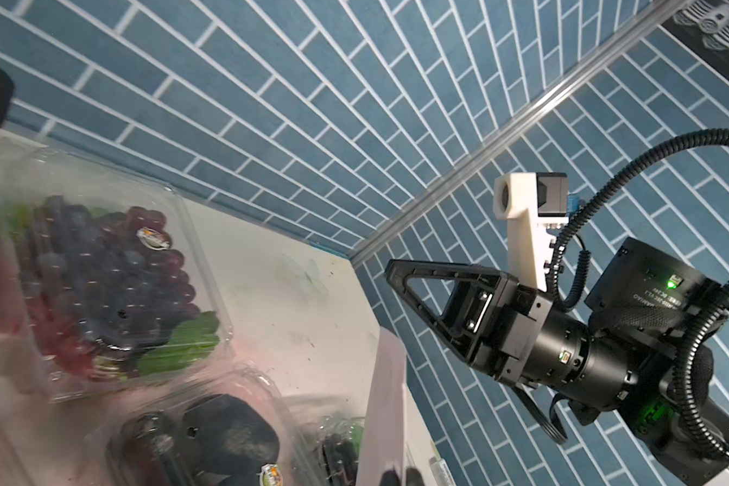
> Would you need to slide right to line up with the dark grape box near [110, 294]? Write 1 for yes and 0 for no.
0
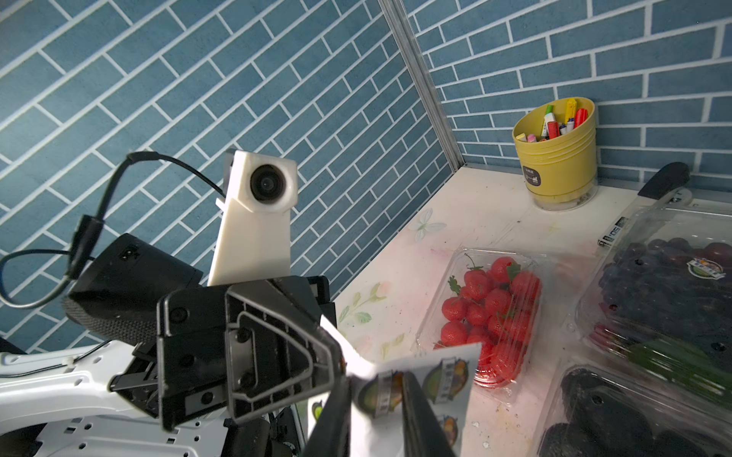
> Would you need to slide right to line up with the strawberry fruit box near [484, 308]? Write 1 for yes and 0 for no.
1
